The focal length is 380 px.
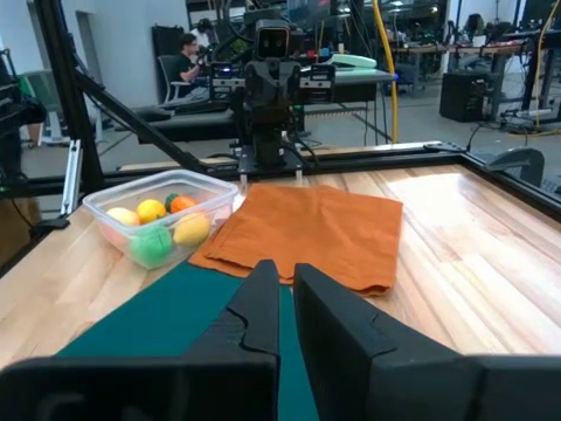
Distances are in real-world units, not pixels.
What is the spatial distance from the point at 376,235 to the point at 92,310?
0.352 meters

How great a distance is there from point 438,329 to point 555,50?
462.9 cm

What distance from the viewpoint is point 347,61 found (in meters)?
1.045

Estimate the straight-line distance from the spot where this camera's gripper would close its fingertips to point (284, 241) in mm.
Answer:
383

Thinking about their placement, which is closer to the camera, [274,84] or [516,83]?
[274,84]

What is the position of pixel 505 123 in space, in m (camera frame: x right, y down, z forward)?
(2.257, -0.878, 4.063)

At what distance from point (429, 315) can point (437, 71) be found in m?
5.568

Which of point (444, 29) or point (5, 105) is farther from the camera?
point (444, 29)

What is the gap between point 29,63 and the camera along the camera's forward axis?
416.2cm

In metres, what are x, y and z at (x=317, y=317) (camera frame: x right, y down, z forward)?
(0.008, 0.023, 0.082)

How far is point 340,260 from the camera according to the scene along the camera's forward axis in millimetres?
451

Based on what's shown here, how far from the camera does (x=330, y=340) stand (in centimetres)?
7.5

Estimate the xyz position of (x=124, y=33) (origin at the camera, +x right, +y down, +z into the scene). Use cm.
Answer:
(-201.2, -228.7, 472.1)

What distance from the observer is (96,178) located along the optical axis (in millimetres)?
732

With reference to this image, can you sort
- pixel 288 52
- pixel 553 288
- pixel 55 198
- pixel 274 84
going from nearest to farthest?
pixel 553 288 < pixel 274 84 < pixel 288 52 < pixel 55 198

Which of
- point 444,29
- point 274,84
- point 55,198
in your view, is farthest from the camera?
point 444,29

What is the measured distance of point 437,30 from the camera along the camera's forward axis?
15.932 feet

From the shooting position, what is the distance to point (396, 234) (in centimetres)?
50.9

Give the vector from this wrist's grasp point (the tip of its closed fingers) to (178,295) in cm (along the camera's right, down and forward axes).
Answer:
(-11.0, 7.2, 29.0)

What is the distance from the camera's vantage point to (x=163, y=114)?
3.648 ft

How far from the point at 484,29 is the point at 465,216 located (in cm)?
494.1

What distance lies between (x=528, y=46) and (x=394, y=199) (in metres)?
4.281

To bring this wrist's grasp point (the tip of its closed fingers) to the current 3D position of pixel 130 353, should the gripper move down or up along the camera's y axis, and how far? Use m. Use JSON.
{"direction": "down", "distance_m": 0.107}

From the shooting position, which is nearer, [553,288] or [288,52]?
[553,288]

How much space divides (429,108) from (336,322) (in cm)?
574.6

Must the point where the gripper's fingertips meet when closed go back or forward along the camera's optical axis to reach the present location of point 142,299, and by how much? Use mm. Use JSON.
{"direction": "forward", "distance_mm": 285}

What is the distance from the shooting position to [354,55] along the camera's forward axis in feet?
3.643
